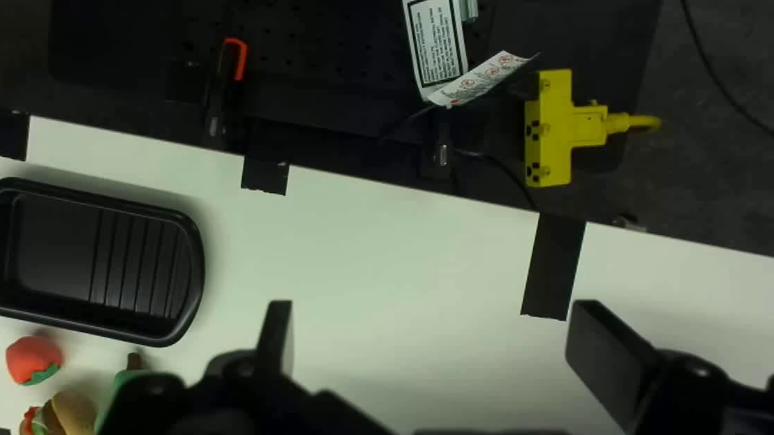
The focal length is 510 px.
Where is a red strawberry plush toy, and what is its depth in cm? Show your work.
Position in the image: (33, 360)
Opposite edges: (23, 337), (44, 380)
Apparent span = √((44 - 23)² + (380 - 337)²) = 48 px
Actual span ≈ 5.3 cm
Depth = focal length × actual span / apparent span = 510 × 5.3 / 48 = 56.3 cm
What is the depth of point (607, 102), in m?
0.530
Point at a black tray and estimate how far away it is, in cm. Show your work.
Position in the image: (89, 258)
Opposite edges: (72, 330), (100, 195)
Apparent span = √((100 - 72)² + (330 - 195)²) = 138 px
Actual span ≈ 15.1 cm
Depth = focal length × actual span / apparent span = 510 × 15.1 / 138 = 55.8 cm
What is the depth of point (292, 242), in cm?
56.3
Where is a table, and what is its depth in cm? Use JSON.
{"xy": [433, 334], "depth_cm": 57.3}
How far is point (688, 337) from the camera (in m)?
0.560
